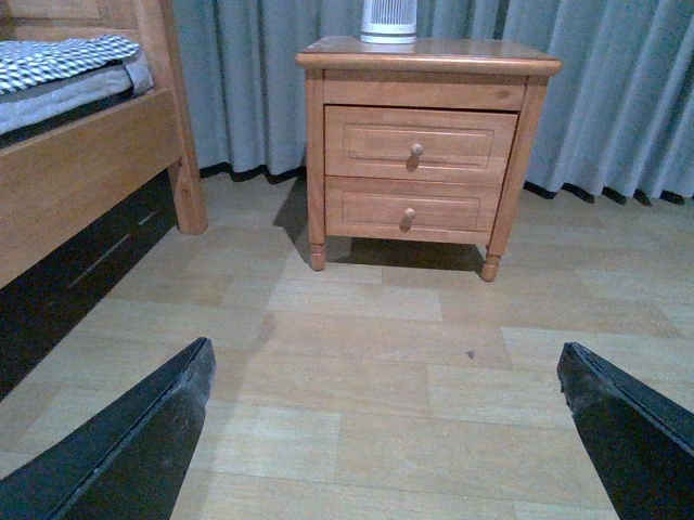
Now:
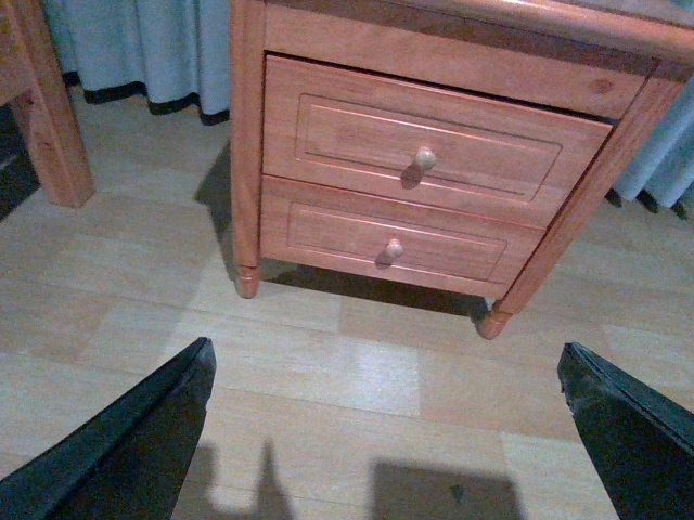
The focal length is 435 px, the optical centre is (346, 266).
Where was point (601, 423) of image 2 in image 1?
on the gripper
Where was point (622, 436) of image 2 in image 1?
on the gripper
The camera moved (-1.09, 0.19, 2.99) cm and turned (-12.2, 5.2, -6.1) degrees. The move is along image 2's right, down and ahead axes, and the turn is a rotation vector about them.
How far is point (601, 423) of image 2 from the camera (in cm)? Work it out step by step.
In image 1: it moves with the camera, so can't triangulate
Depth by eye ≈ 8.7 cm
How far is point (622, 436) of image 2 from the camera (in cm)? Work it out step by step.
In image 1: it moves with the camera, so can't triangulate
Depth by eye ≈ 8.1 cm
